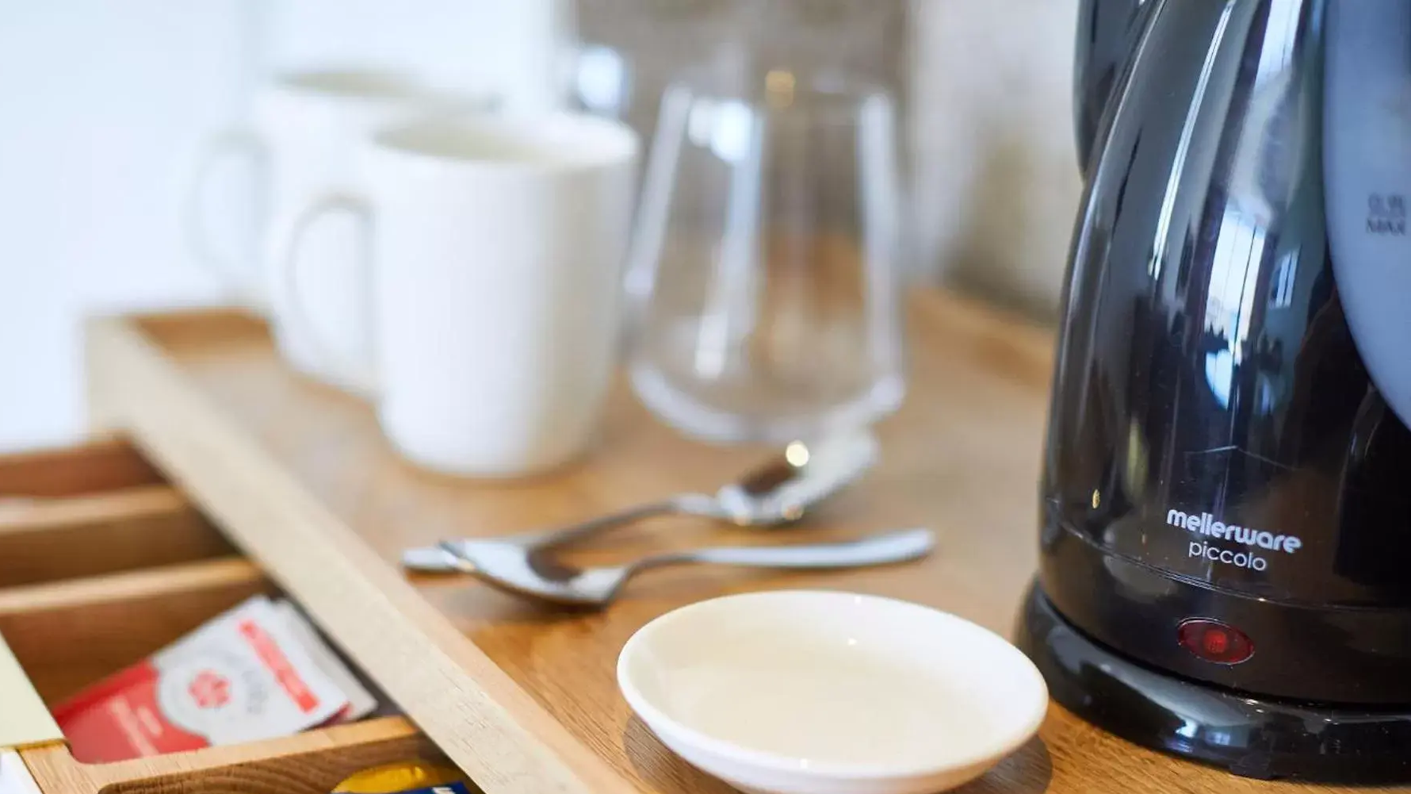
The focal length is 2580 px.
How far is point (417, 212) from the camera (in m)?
0.682
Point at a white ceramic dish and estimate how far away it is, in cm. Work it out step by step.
Position in the image: (831, 695)
Endpoints: (617, 679), (1043, 715)
Size in pixels = sqrt((1043 - 617)**2 + (715 - 679)**2) = 428 px
Real size ~ 9.4 cm
Distance = focal length * real size / size in pixels = 2580 * 9.4 / 428 = 56.7 cm
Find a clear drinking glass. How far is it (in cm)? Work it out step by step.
Position in the image: (769, 258)
Endpoints: (759, 440), (778, 67)
Size in pixels = sqrt((778 - 759)**2 + (440 - 67)**2) = 373 px
Real size ~ 11.4 cm
Distance = focal length * real size / size in pixels = 2580 * 11.4 / 373 = 78.9 cm
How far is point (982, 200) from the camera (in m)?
0.920
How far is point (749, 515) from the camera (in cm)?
67.8
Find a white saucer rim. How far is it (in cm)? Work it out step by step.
Position in the image: (811, 765)
Endpoints: (622, 690), (1041, 723)
Size in pixels = sqrt((1041 - 622)**2 + (723 - 690)**2) = 420 px
Real size ~ 8.5 cm
Distance = focal length * real size / size in pixels = 2580 * 8.5 / 420 = 52.2 cm
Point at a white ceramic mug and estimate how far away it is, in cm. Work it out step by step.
Position in the image: (489, 283)
Endpoints: (486, 474), (492, 117)
Size in pixels = sqrt((492 - 486)**2 + (474 - 117)**2) = 357 px
Real size ~ 9.6 cm
Distance = focal length * real size / size in pixels = 2580 * 9.6 / 357 = 69.4 cm
